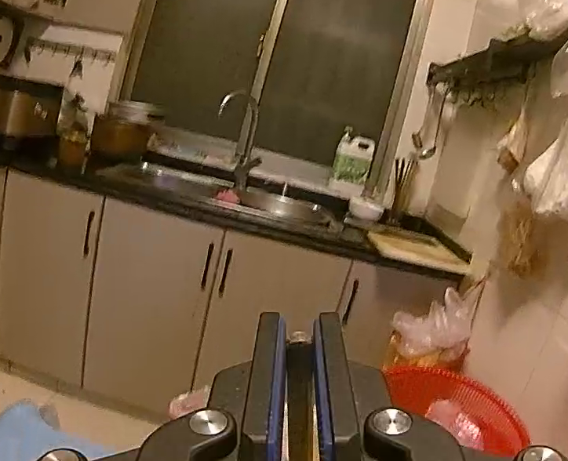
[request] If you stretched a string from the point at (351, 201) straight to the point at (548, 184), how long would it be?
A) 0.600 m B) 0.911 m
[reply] B) 0.911 m
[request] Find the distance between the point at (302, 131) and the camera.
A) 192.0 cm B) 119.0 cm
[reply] A) 192.0 cm
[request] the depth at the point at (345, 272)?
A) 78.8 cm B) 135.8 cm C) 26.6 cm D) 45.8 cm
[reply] B) 135.8 cm
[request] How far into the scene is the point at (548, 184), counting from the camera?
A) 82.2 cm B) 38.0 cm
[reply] A) 82.2 cm
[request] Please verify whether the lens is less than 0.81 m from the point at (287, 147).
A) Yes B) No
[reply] B) No
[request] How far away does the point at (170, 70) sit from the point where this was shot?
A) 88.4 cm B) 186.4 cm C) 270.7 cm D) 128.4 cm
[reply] B) 186.4 cm
